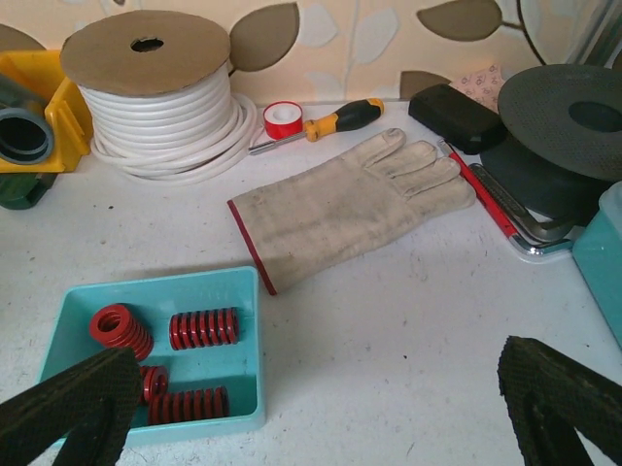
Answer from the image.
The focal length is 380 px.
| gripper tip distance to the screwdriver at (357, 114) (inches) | 16.6 |
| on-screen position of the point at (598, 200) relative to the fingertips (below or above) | above |
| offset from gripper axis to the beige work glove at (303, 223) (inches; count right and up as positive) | [-0.4, -3.6] |
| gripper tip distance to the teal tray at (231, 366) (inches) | 9.2 |
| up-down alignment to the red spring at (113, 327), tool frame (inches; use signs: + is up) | -5.0 |
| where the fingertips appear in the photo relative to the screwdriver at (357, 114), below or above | below |
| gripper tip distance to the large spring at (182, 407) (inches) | 8.4 |
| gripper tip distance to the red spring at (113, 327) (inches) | 10.1 |
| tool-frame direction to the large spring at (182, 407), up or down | down |
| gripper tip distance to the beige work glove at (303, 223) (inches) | 11.2 |
